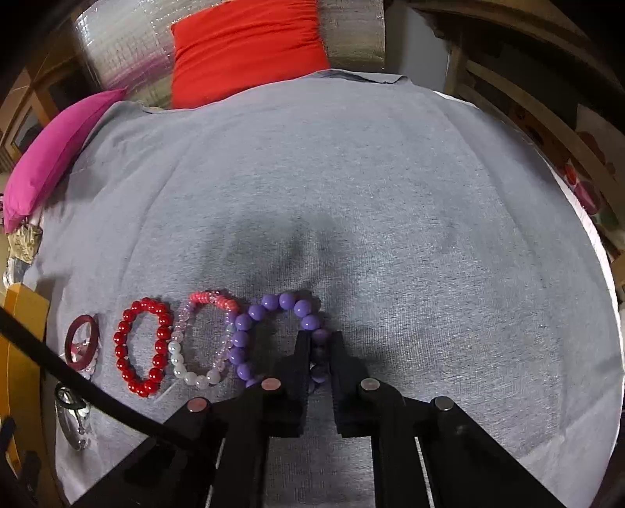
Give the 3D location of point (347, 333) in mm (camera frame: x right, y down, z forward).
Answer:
(16, 31, 122)

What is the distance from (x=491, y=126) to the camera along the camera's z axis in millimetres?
206

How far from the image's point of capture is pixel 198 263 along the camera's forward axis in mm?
152

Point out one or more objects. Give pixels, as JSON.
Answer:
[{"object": "pink-and-clear bracelet", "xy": [203, 340]}, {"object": "purple bracelet", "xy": [274, 305]}, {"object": "red bead bracelet", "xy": [143, 348]}]

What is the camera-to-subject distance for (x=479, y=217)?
5.64 inches

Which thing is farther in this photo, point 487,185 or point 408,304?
point 487,185

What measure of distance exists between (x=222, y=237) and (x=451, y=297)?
15.4cm

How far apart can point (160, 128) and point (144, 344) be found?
389 millimetres

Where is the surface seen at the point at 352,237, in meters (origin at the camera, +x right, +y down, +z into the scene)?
(0.023, -0.023, 0.147)

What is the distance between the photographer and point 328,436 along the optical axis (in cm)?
10.0

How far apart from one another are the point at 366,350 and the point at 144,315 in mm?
150

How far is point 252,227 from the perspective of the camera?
0.160 meters

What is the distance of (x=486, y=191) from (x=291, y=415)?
0.206 metres

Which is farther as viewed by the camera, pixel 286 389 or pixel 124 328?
pixel 124 328

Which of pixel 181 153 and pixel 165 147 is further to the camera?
pixel 165 147

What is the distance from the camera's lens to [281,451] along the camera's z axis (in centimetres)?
9.7

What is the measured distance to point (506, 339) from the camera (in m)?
0.106

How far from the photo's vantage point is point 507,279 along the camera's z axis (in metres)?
0.121
